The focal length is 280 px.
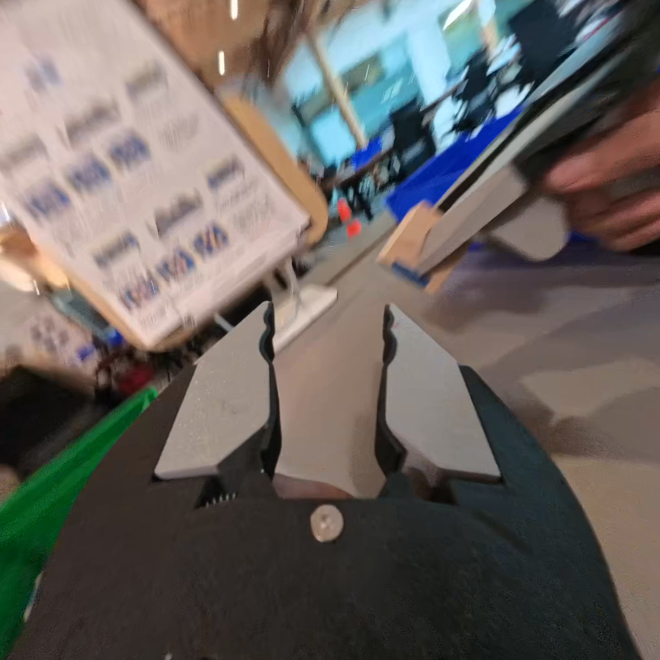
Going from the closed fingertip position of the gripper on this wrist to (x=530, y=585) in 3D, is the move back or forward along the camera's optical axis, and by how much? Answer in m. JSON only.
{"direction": "back", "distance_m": 0.110}

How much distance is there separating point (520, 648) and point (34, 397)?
2052 mm

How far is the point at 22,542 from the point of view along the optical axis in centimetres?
28.0

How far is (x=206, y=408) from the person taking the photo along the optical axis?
0.249 feet

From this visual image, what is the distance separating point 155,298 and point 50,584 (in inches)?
14.71

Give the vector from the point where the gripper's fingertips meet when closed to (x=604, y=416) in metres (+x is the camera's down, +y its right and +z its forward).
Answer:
(0.062, 0.152, 0.000)

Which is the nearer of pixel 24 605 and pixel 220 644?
pixel 220 644

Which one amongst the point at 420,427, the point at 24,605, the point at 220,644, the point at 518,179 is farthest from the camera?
the point at 24,605

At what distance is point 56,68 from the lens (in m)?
0.344

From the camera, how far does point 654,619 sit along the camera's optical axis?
100 millimetres

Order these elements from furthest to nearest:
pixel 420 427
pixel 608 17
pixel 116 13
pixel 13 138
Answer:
1. pixel 116 13
2. pixel 13 138
3. pixel 608 17
4. pixel 420 427

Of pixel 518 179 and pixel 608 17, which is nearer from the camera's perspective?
pixel 518 179

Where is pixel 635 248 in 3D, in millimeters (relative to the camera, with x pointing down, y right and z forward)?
(-49, 184, 166)

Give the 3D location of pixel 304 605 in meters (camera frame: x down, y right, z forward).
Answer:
(0.041, -0.004, 0.041)

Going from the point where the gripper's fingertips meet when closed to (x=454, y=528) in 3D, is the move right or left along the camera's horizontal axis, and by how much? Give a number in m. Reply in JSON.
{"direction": "right", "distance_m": 0.023}

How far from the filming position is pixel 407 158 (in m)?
2.756

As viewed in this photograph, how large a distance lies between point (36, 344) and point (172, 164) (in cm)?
279.4

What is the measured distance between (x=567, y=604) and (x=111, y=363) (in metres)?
2.437

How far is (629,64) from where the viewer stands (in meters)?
0.105

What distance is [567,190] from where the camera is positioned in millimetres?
135

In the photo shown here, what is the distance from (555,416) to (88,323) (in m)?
2.020

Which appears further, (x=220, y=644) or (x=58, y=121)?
(x=58, y=121)

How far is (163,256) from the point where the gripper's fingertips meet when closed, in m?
0.320

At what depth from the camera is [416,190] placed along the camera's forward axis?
34.3 centimetres

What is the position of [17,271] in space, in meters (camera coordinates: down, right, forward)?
(-1.021, -5.440, 4.823)

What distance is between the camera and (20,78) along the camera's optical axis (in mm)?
336

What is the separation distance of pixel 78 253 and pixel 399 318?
0.420 metres
